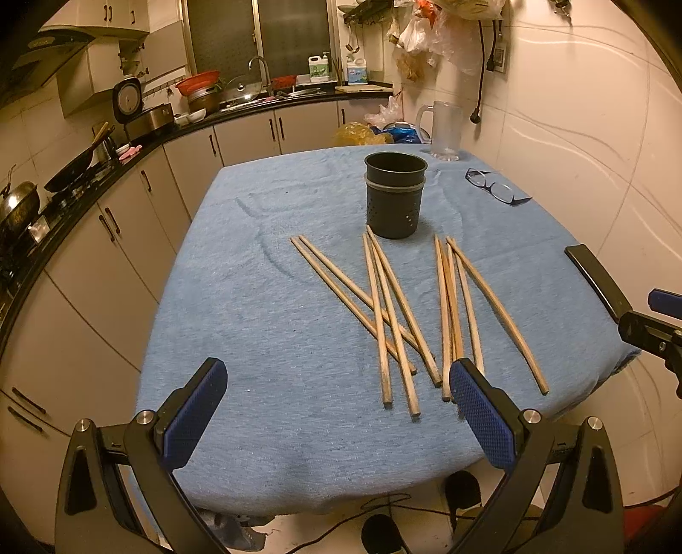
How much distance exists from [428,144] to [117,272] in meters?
1.22

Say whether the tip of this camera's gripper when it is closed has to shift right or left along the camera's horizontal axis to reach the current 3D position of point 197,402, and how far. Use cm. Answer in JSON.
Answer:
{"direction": "left", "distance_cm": 5.1}

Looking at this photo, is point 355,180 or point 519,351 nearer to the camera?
point 519,351

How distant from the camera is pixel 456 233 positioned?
14.06 inches

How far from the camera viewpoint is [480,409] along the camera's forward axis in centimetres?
7.6

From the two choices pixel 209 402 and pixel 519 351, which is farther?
pixel 519 351

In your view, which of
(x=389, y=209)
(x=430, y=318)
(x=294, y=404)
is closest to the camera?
(x=294, y=404)

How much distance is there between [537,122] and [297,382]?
2.615ft

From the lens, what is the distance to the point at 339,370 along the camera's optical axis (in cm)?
22.2

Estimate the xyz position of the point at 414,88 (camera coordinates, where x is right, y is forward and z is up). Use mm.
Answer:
(371, 996, 971)

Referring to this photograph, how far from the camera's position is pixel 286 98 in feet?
4.03

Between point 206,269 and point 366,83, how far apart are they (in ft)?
6.05

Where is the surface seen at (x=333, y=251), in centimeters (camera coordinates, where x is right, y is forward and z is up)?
(-0.7, 33.8, 4.2)

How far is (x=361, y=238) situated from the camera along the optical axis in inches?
13.98

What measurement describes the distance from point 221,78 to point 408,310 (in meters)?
2.14

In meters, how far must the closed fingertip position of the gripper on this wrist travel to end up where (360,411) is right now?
0.10

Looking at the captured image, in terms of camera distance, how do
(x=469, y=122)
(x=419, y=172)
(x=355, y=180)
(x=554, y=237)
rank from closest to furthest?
(x=419, y=172) → (x=554, y=237) → (x=355, y=180) → (x=469, y=122)

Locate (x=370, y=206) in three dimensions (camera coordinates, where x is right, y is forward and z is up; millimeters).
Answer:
(42, 339, 104)

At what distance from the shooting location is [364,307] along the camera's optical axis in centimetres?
27.3

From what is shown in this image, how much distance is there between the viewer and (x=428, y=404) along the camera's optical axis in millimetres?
193

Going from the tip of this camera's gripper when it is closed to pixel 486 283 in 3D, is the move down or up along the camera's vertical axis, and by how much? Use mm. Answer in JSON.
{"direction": "up", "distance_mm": 36}

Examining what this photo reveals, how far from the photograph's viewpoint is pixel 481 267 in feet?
1.00

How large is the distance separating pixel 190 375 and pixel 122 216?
3.492ft

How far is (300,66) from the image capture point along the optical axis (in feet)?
4.79

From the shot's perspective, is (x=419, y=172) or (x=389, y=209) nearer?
(x=419, y=172)

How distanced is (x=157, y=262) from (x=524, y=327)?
1.46 metres

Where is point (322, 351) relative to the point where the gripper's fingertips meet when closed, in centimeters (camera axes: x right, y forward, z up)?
(-1.6, 10.7, -2.8)
